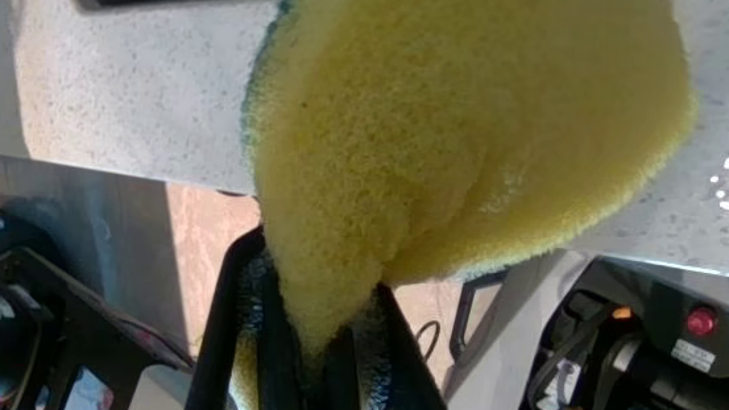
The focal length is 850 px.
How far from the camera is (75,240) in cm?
231.8

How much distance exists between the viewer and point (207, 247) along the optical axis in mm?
1945

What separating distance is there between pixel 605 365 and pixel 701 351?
14.1cm

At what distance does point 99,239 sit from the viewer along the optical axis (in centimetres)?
224.6

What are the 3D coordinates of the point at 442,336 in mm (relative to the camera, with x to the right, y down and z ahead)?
(109, 196, 1278)

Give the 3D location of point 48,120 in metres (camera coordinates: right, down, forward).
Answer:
(-0.218, -0.059, 0.566)

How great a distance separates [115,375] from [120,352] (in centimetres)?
1.7

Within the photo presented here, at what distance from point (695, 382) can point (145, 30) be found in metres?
0.800

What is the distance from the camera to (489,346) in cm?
116.9

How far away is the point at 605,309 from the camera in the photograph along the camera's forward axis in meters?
1.089

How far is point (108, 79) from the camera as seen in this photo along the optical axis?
0.510 meters

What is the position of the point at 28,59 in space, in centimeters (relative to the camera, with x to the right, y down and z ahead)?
(-23.1, -10.1, 56.6)

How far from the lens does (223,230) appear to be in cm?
189.9

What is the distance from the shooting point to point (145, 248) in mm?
2119

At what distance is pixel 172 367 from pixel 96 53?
220 mm

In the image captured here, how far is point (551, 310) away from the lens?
1.111 m
